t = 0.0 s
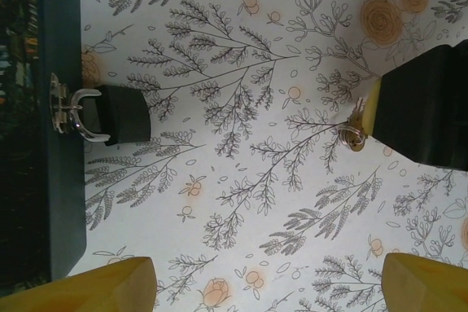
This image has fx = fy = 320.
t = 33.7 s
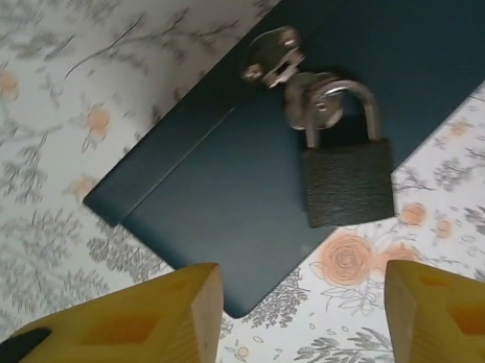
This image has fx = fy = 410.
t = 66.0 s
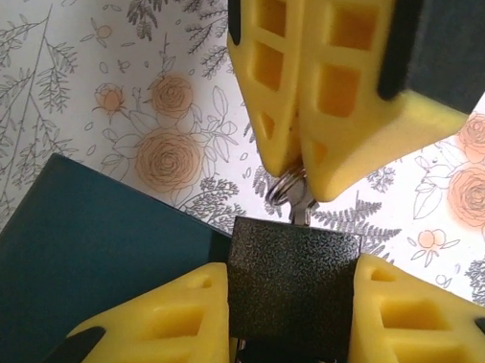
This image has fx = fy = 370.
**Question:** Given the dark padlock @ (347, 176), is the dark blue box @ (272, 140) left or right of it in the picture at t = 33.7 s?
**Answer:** left

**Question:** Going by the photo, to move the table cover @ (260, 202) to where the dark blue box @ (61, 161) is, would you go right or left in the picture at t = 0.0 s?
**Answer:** left

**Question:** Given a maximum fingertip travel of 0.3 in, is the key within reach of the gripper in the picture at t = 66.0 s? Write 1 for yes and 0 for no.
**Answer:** 0

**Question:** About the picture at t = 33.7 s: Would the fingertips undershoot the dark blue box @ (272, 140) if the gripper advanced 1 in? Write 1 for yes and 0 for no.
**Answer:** 1

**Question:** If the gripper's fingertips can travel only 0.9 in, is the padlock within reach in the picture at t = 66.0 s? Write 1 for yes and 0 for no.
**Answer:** 1

